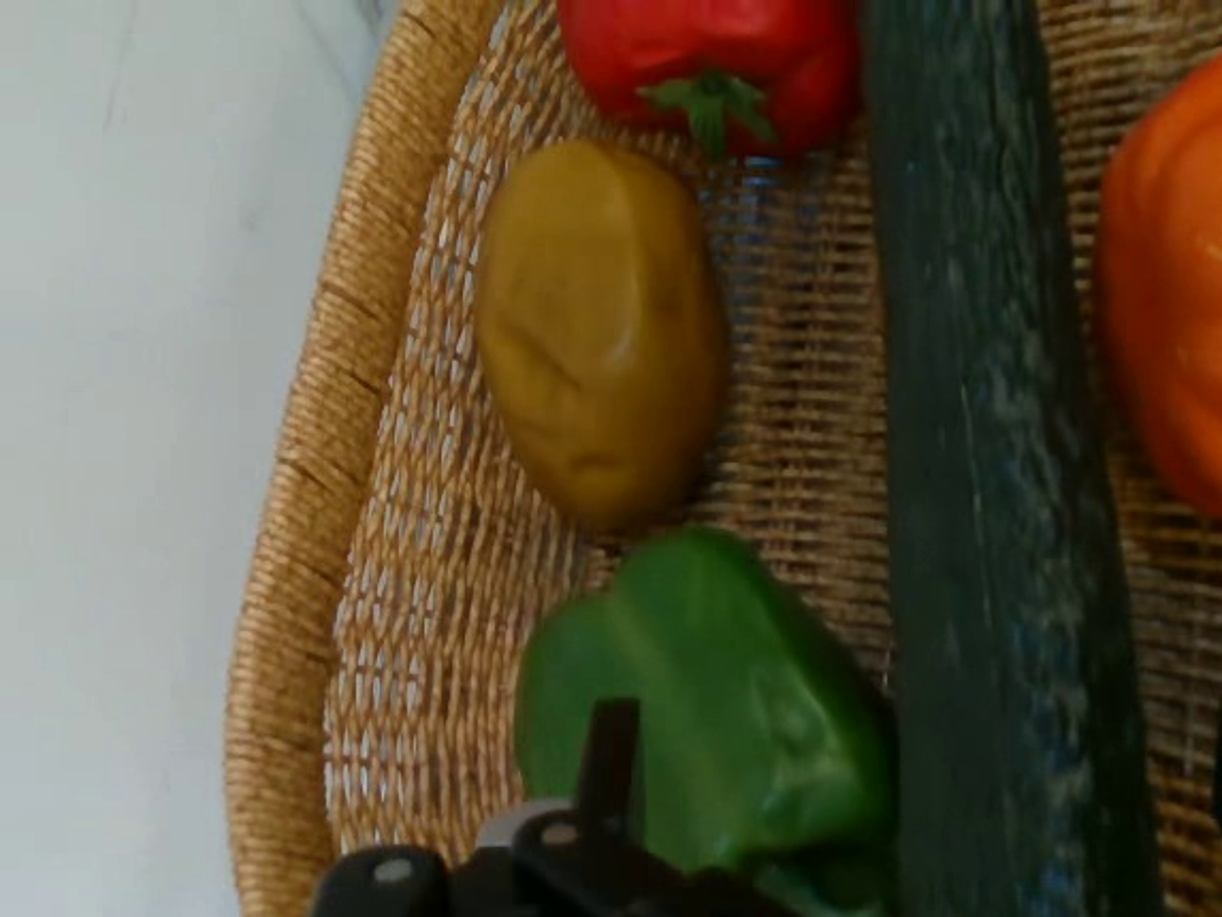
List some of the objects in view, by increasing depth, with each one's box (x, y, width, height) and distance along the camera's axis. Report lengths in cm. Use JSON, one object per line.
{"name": "brown potato", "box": [473, 141, 256, 390], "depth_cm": 28.0}
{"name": "red bell pepper", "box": [557, 0, 302, 156], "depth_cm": 29.1}

